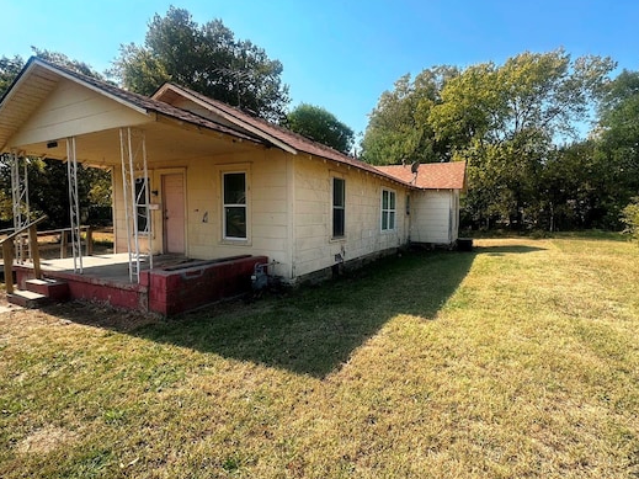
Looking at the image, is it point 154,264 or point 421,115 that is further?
point 421,115

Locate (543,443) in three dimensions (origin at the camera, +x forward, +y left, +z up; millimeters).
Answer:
(2196, -1575, -1431)

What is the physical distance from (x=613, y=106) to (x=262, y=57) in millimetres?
26753

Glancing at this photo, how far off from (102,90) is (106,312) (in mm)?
3267

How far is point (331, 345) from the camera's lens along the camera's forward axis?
3976 millimetres

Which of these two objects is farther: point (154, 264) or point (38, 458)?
point (154, 264)

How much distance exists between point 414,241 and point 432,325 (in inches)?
405

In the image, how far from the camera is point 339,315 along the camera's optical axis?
5.09 meters

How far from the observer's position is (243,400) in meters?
2.87

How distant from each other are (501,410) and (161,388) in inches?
117

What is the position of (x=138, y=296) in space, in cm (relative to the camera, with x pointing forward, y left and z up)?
(523, 273, -86)

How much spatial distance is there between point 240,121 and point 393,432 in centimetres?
564

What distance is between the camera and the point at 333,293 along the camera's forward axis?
6451mm

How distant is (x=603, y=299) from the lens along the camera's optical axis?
547 centimetres

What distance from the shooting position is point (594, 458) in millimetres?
2041

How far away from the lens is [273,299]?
5.99 meters

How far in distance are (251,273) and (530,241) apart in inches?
606

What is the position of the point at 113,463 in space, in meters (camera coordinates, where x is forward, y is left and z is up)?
(2.21, 1.30, -1.43)

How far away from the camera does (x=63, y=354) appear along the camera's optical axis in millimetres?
3926

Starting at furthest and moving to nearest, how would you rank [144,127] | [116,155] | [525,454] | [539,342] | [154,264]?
[116,155] → [154,264] → [144,127] → [539,342] → [525,454]

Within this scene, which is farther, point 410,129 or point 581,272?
point 410,129

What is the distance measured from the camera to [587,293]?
19.2 feet

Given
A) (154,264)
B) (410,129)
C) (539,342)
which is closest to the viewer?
(539,342)
